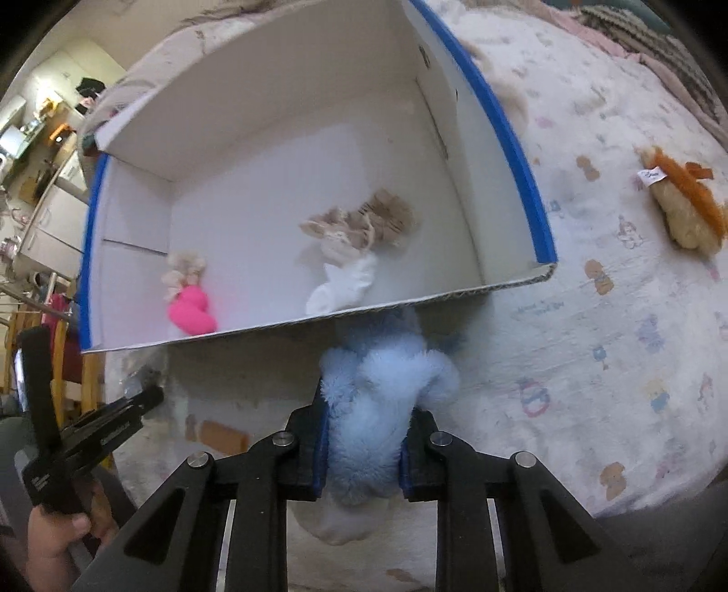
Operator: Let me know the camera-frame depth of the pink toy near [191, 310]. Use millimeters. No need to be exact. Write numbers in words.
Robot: two hundred twenty-three millimetres
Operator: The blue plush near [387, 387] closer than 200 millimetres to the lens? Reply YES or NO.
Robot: YES
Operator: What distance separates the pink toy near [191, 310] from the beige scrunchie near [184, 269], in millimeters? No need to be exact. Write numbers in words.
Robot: fifty-one millimetres
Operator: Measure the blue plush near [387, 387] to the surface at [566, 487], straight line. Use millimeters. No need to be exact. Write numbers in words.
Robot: one hundred fifty-seven millimetres
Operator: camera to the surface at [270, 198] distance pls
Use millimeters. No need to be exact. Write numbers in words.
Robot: two hundred thirty-six millimetres
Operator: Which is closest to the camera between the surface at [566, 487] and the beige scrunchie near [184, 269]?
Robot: the surface at [566, 487]
